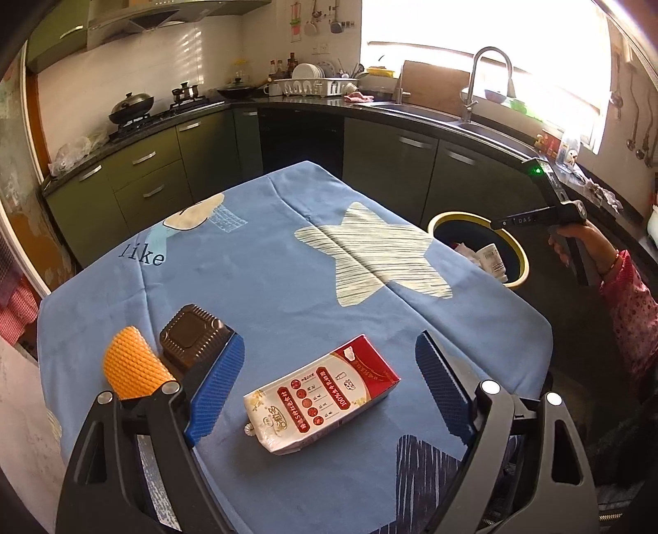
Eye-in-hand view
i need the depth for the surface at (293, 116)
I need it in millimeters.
The camera is 1042 millimeters from the surface at (293, 116).
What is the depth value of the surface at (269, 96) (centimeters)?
Maybe 129.5 centimeters.
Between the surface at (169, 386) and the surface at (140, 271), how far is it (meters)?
Estimated: 0.316 meters.
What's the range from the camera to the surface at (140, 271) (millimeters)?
The camera is 297 millimeters from the surface at (140, 271).
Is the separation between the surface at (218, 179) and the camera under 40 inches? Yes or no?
no
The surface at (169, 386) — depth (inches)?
It's about 2.7 inches away.
